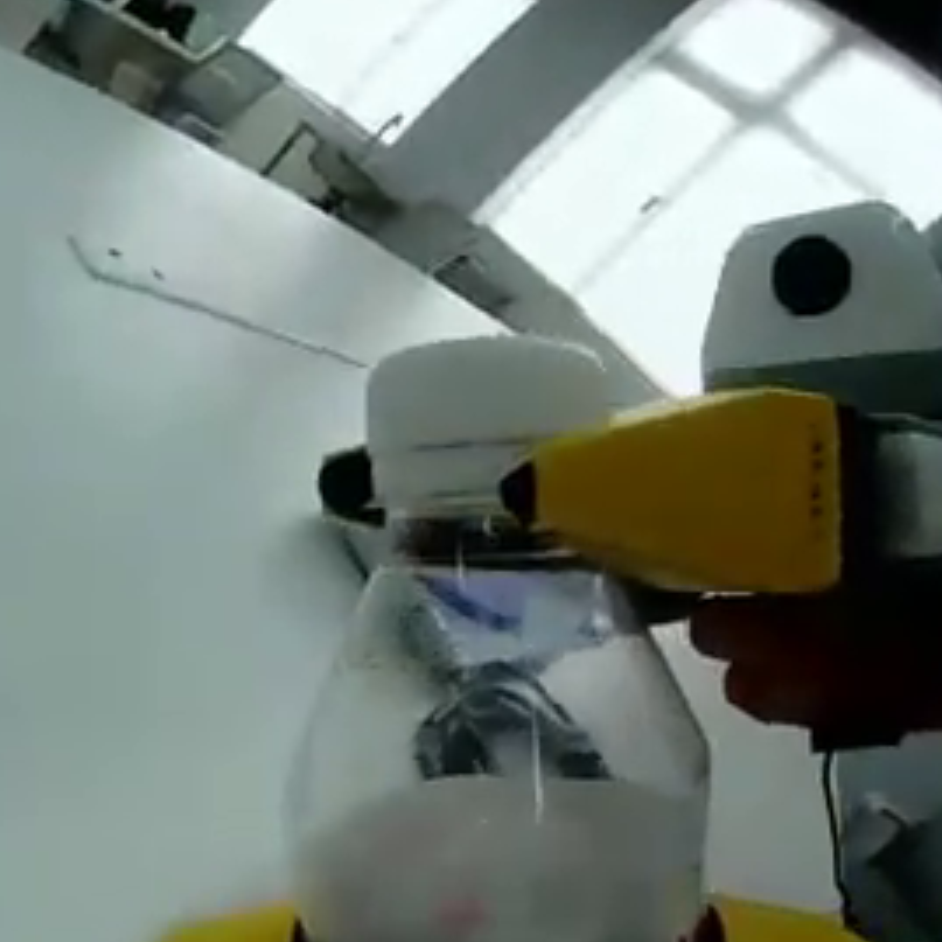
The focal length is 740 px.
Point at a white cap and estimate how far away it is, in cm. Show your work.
Location: (456, 407)
Opposite edges: (370, 433), (608, 413)
Apparent span = √((608 − 370)² + (433 − 413)²) = 239 px
True span ≈ 2.9 cm
Depth = focal length × true span / apparent span = 740 × 2.9 / 239 = 9.0 cm
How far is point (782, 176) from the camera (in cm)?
240.9
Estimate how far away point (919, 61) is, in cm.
206.9
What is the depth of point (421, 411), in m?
0.085
